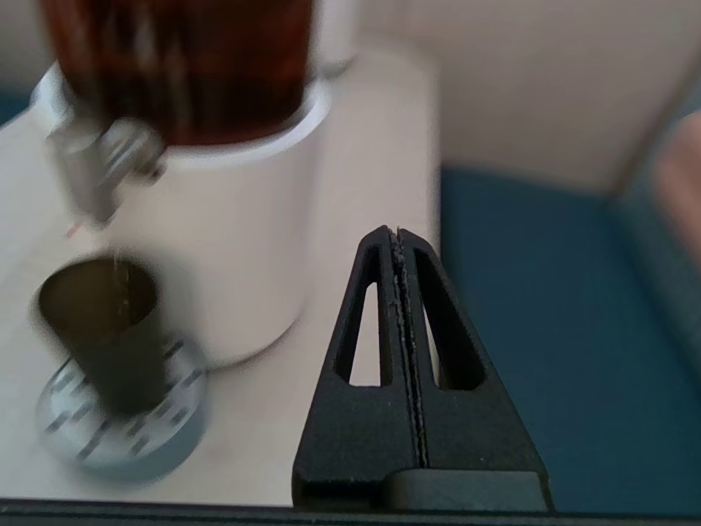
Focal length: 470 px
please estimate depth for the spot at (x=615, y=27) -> 43.9 inches or so.
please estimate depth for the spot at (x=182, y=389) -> 15.0 inches or so.
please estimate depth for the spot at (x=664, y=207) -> 44.4 inches or so.
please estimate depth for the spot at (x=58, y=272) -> 12.3 inches or so.
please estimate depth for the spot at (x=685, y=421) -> 33.4 inches or so.
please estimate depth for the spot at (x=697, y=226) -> 39.0 inches or so.
